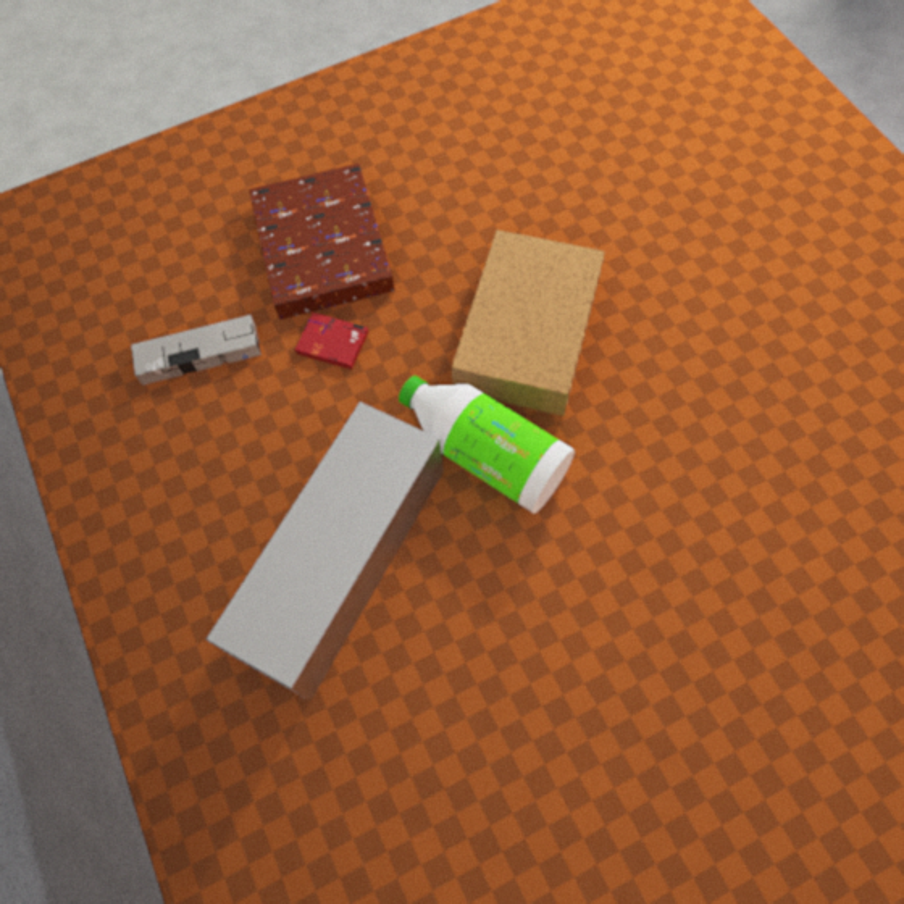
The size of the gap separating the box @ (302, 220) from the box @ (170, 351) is 0.03 m.
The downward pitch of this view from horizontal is 66°.
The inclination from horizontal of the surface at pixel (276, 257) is 0°.
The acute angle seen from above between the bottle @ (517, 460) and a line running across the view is 36°.
